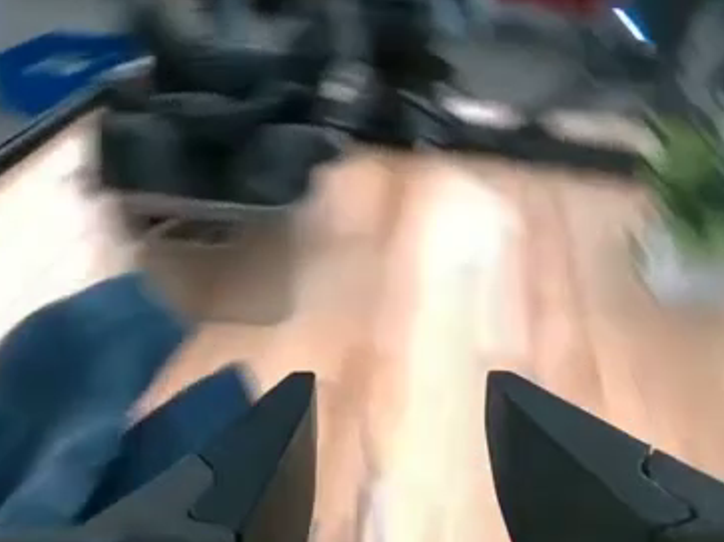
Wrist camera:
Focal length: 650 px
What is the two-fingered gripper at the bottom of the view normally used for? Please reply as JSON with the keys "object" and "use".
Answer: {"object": "two-fingered gripper", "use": "grasping and holding objects"}
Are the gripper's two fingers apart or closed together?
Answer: Apart
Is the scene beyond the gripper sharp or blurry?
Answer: Very blurry
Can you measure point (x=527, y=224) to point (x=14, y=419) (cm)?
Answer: 55.0
